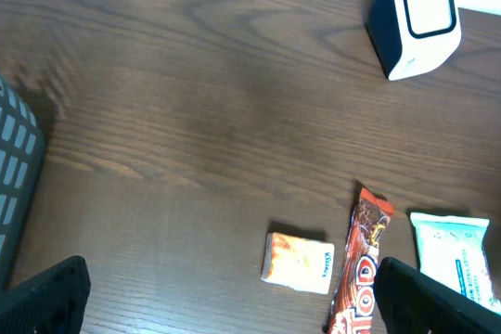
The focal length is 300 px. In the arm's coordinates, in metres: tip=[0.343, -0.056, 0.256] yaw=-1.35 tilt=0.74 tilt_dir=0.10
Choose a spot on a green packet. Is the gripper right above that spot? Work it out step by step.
Green packet: pixel (453, 259)
Where the gripper would land: (202, 258)
Gap right in the picture ≈ 0.289 m
Gap up in the picture ≈ 0.002 m
Picture right, in the arm's axes = (cos(yaw), sin(yaw)) = (cos(-1.35), sin(-1.35)) = (0.219, -0.976)
Picture up, in the arm's axes = (-sin(yaw), cos(yaw)) = (0.976, 0.219)
Move = gap right × picture right + gap up × picture up = 0.289 × (0.219, -0.976) + 0.002 × (0.976, 0.219) = (0.065, -0.282) m
Target = tip + move = (0.343, -0.056) + (0.065, -0.282) = (0.408, -0.338) m
Distance to move = √(0.065² + (-0.282)²) = 0.289 m
Lined up (within 0.02 m)? 0.289 ≥ 0.02, so no
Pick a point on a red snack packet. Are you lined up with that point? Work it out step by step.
Red snack packet: pixel (353, 302)
Where the gripper would land: (202, 258)
Gap right in the picture ≈ 0.167 m
Gap up in the picture ≈ -0.046 m
Picture right, in the arm's axes = (cos(yaw), sin(yaw)) = (cos(-1.35), sin(-1.35)) = (0.219, -0.976)
Picture up, in the arm's axes = (-sin(yaw), cos(yaw)) = (0.976, 0.219)
Move = gap right × picture right + gap up × picture up = 0.167 × (0.219, -0.976) + (-0.046) × (0.976, 0.219) = (-0.008, -0.173) m
Target = tip + move = (0.343, -0.056) + (-0.008, -0.173) = (0.335, -0.229) m
Distance to move = √((-0.008)² + (-0.173)²) = 0.173 m
Lined up (within 0.02 m)? 0.173 ≥ 0.02, so no
